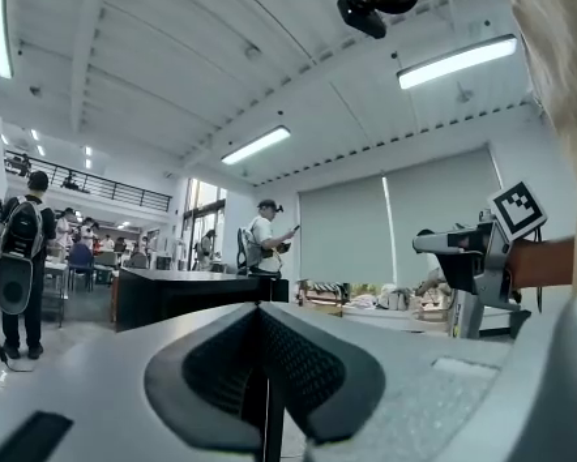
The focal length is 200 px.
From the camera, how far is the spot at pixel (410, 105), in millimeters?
2053 mm

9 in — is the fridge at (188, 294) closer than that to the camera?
No

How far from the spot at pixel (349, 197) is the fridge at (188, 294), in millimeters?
3536 mm

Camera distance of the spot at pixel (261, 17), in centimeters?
101 cm

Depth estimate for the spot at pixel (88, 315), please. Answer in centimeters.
199 cm

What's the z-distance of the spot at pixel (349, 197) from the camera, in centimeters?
359 cm

